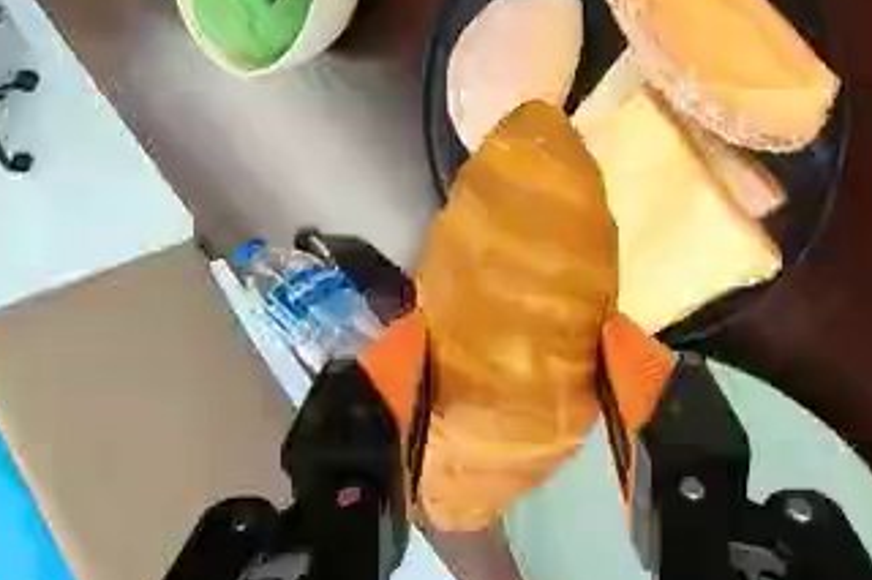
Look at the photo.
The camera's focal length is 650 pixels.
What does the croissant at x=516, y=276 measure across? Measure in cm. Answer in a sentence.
To fit around the croissant at x=516, y=276, the fingers should spread 4.9 centimeters.
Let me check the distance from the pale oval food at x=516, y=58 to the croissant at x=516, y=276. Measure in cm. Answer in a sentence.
Measured in 3D, the distance from the pale oval food at x=516, y=58 to the croissant at x=516, y=276 is 21.0 centimeters.
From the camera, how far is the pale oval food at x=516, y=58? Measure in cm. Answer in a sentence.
The camera sees the pale oval food at x=516, y=58 at a depth of 35.3 centimeters.
